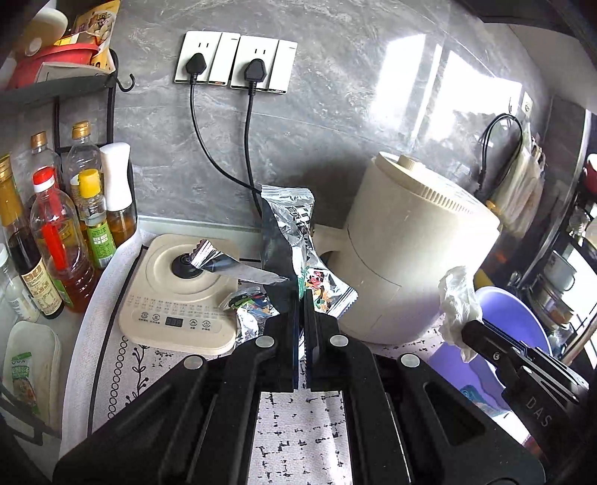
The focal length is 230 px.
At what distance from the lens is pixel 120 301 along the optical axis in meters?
0.27

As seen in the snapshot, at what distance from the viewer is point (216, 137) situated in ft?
1.07

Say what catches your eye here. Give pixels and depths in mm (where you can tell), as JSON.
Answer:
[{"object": "silver foil snack wrapper", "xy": [289, 239], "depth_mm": 132}, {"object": "patterned mat", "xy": [299, 429], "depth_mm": 204}, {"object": "black rack", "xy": [56, 86]}]

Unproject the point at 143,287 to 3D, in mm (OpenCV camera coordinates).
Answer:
(-230, 72, 282)

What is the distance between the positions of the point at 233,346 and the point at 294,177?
0.28m

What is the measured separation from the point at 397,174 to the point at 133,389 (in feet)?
1.34

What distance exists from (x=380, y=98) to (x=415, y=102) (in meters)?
0.08

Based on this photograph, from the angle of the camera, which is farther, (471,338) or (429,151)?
(429,151)

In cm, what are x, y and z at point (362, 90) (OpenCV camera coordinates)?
(10.7, -24.6, 31.3)

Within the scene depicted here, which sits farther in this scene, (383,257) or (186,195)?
(186,195)

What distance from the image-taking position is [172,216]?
1.281 feet

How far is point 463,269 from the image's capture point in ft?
0.45

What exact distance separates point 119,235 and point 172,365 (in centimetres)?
23.0

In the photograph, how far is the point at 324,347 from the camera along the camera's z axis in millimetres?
78

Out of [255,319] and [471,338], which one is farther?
[255,319]

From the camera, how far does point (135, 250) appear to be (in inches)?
13.39

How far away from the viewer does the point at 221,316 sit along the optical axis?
0.29m

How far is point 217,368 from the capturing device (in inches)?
2.70
